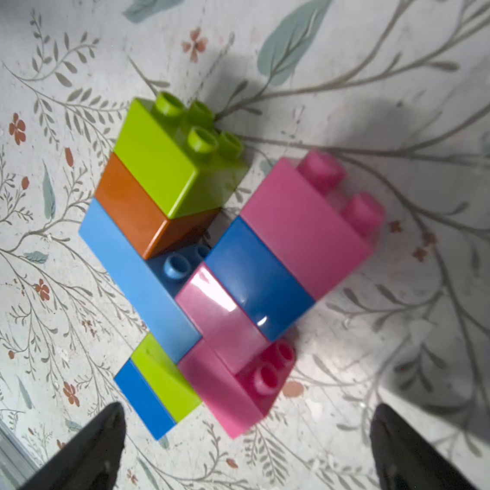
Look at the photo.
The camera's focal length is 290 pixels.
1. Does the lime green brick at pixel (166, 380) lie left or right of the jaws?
Left!
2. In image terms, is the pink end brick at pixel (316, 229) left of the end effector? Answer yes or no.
no
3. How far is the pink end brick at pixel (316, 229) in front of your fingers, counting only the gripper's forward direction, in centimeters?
The pink end brick at pixel (316, 229): 0.6 centimeters.
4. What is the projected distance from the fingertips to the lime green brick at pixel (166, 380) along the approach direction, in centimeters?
1.7 centimeters.
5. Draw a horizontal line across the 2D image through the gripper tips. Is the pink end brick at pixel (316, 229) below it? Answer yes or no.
No.
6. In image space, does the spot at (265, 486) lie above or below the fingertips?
In the image, the spot at (265, 486) is below the fingertips.
